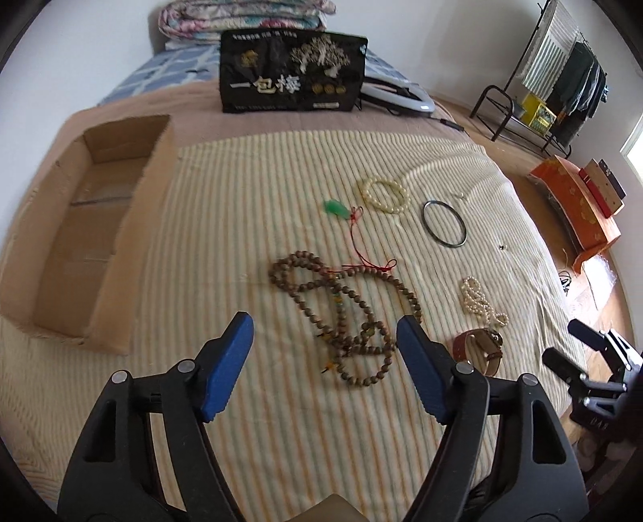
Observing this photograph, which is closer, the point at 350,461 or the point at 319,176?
the point at 350,461

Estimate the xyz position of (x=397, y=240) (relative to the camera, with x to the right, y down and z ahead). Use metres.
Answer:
(0.079, -0.014, 0.254)

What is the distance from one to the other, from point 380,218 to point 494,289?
0.170 metres

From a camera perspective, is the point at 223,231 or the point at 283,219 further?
the point at 283,219

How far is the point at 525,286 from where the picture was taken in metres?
0.261

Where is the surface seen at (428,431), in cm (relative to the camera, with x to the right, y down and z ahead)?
(9.2, 15.4, 15.8)

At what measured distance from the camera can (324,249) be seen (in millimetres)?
233

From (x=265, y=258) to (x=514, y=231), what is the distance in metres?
0.384

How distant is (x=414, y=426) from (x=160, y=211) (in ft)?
1.039

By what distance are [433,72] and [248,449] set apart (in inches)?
84.79

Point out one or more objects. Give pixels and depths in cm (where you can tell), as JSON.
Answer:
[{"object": "green pendant", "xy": [336, 208], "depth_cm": 25.9}, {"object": "black printed bag", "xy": [291, 76], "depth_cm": 31.8}, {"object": "striped blanket", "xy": [257, 209], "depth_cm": 24.2}, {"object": "open cardboard box", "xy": [84, 229]}, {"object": "brown bead necklace", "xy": [346, 309]}]

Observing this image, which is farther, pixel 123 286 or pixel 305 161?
pixel 305 161

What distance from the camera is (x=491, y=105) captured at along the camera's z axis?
1520 millimetres

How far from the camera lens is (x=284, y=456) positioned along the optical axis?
5.35 inches

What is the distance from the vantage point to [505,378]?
0.190 meters

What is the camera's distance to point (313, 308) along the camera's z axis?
0.662ft

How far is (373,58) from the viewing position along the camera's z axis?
0.802 metres

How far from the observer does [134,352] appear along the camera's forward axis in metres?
0.149
